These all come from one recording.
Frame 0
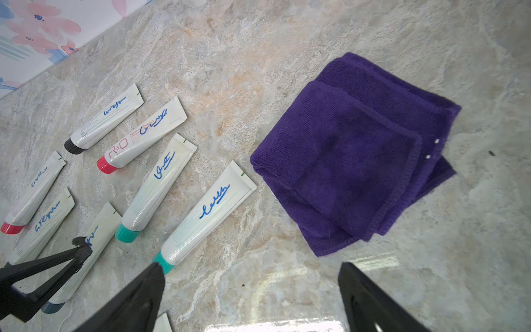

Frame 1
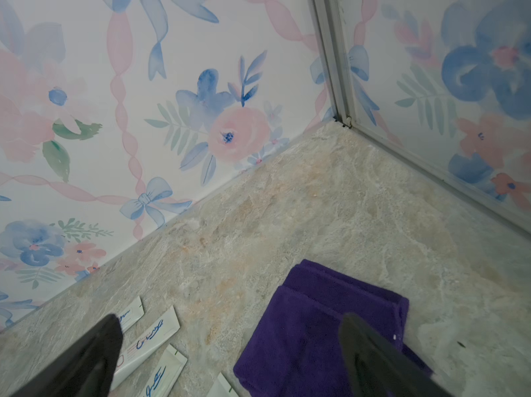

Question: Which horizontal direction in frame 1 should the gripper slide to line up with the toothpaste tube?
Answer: Left.

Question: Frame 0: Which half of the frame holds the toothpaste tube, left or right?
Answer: Left.

